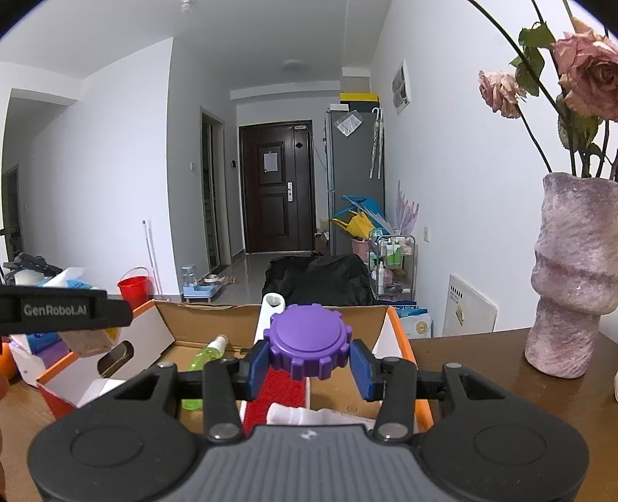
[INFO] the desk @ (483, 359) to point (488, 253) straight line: 73 centimetres
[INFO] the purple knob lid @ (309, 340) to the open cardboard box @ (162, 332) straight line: 31 centimetres
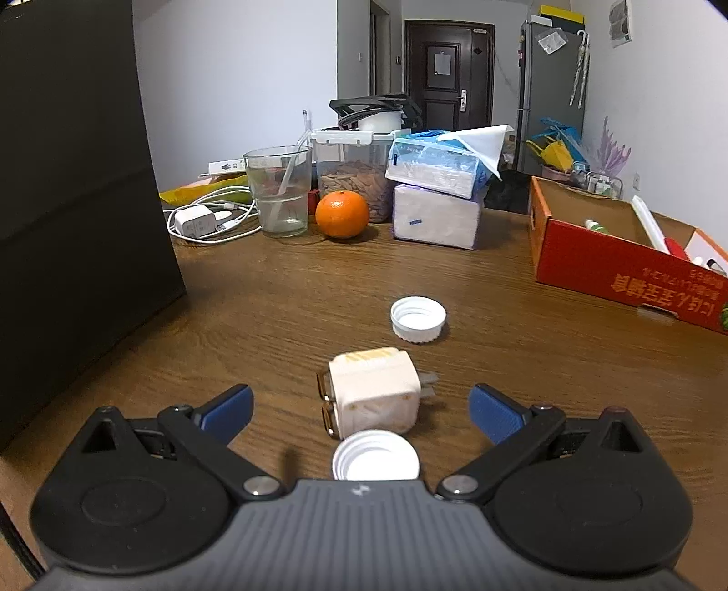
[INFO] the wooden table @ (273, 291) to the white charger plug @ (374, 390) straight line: 18 centimetres
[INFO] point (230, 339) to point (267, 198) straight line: 20 centimetres
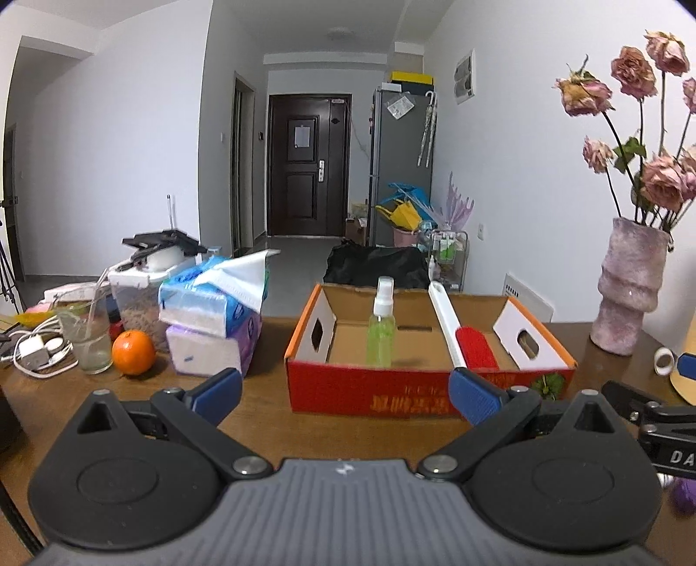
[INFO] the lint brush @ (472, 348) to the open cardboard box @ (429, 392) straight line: 11 centimetres
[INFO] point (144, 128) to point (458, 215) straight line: 262 centimetres
